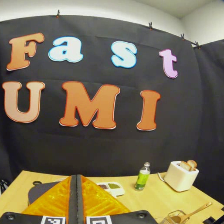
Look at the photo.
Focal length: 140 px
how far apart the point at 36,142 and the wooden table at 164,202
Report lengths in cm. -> About 85.5 centimeters.
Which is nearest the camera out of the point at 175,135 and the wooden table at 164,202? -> That's the wooden table at 164,202.
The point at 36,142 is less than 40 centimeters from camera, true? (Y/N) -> N
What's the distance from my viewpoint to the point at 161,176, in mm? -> The camera is 861 millimeters from the point at 161,176.
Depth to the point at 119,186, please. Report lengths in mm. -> About 706 millimeters.
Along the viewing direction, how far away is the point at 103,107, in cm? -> The depth is 83.6 centimeters.
